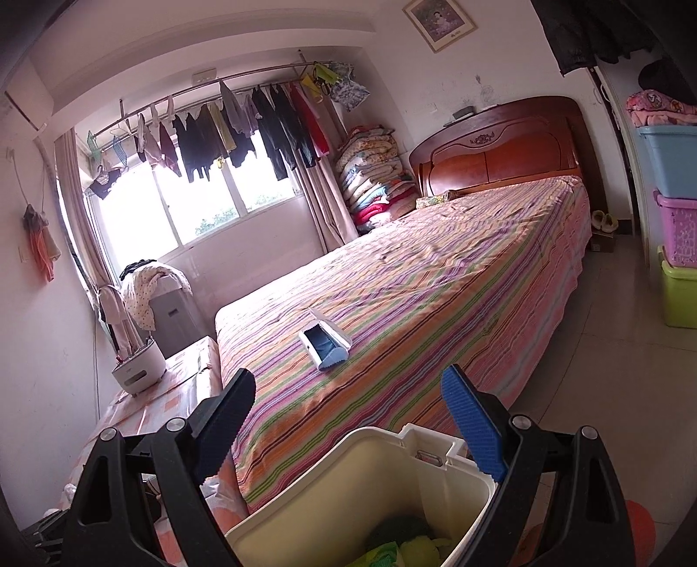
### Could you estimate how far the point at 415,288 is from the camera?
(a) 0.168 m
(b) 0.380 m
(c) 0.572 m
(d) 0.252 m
c

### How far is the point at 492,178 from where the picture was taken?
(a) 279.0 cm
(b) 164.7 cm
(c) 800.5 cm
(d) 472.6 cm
b

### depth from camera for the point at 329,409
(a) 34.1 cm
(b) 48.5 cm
a

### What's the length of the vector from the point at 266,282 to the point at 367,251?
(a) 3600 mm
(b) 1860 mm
b

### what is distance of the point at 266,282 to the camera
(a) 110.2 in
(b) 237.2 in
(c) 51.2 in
a

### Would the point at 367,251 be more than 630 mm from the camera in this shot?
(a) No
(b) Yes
b

